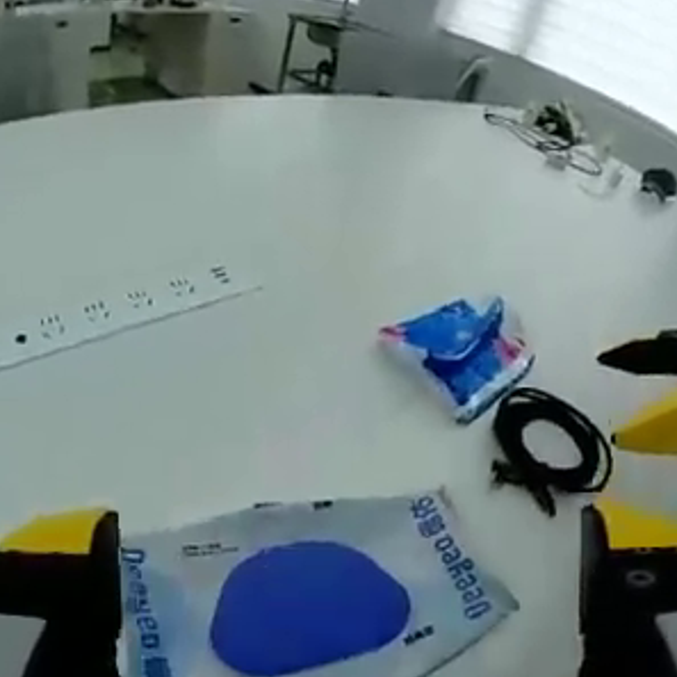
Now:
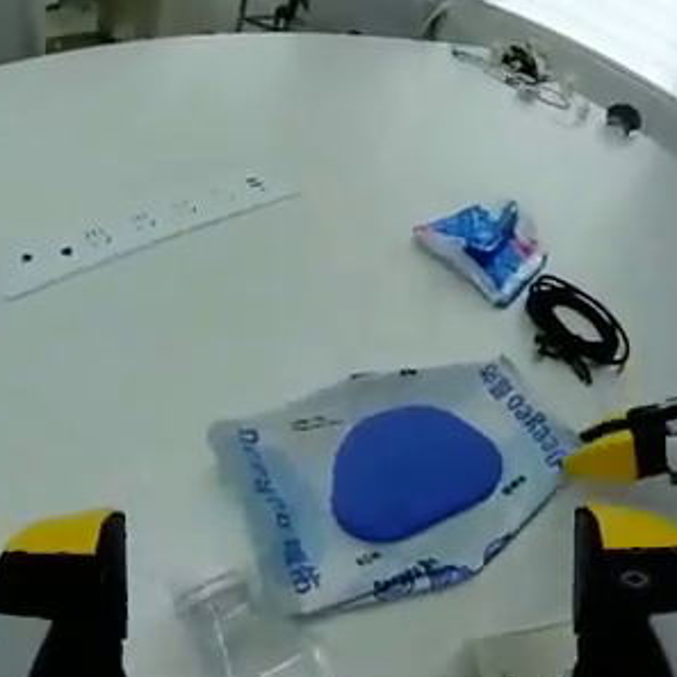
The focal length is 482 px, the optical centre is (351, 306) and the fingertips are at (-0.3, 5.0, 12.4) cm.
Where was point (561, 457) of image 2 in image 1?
[484, 609]
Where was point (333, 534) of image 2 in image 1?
[204, 659]
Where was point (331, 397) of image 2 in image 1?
[229, 525]
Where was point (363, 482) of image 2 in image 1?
[247, 613]
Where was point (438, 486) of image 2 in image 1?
[330, 628]
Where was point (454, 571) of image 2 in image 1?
out of view
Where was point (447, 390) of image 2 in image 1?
[363, 526]
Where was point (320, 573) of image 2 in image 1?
out of view
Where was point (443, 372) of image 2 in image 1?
[362, 506]
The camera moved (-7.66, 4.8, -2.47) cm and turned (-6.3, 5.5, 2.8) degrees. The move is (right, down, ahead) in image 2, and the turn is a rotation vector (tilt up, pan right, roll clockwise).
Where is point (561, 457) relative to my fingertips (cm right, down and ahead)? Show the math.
In image 1: (484, 609)
Lens distortion: significant, but it mostly cancels in the depth
With the camera's turn undone = (484, 609) rotated by (6.3, -5.5, -2.8) degrees = (441, 529)
Parallax in x = 441 - 561 = -120 px
Pixels from centre = 441 - 351 = 90 px
Depth = (focal length * move right - pixels from centre * move ahead) / parallax = (482 * (-7.66) - 90 * (-2.47)) / (-120) = (-3692.12 - (-222.3)) / (-120) = -3469.82 / (-120) = 28.9 cm
Right of the camera: about 14.1 cm
Down from the camera: about 10.1 cm
From the fingertips = (right, down, depth) - fingertips = (14.1, 10.1, 28.9) - (-0.3, 5.0, 12.4) = (14.4, 5.1, 16.5) cm
If I closed now, would that point be between the fingertips? no
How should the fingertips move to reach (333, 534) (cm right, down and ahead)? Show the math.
In image 1: (204, 659)
Lens distortion: too large to triangulate
Depth: about 22.2 cm
Right of the camera: about -0.9 cm
Down from the camera: about 11.4 cm
From the fingertips = (right, down, depth) - fingertips = (-0.9, 11.4, 22.2) - (-0.3, 5.0, 12.4) = (-0.6, 6.4, 9.8) cm
If I closed now, would that point be between the fingertips? no
